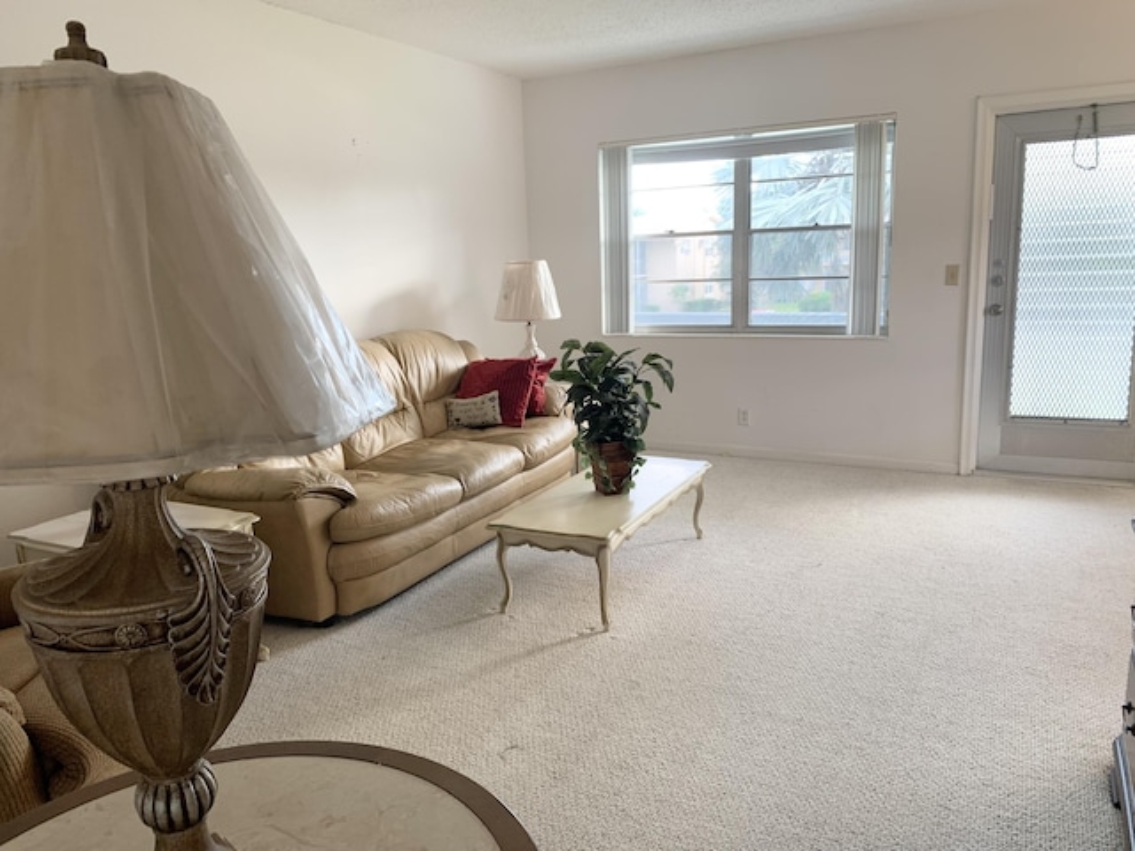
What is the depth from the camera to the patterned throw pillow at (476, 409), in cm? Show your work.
Opposite edges: (446, 415), (500, 407)
Actual size parallel to the image plane ≈ 29.2 cm
Size in the image = √((500 - 446)² + (415 - 407)²) = 55 px
Focal length ≈ 820 px
Distance from the camera = focal length × actual size / size in the image = 820 × 29.2 / 55 = 435.3 cm
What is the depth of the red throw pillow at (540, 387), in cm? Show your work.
Opposite edges: (546, 358), (533, 417)
Actual size parallel to the image plane ≈ 33.1 cm
Size in the image = √((546 - 533)² + (417 - 358)²) = 60 px
Distance from the camera = focal length × actual size / size in the image = 820 × 33.1 / 60 = 452.4 cm
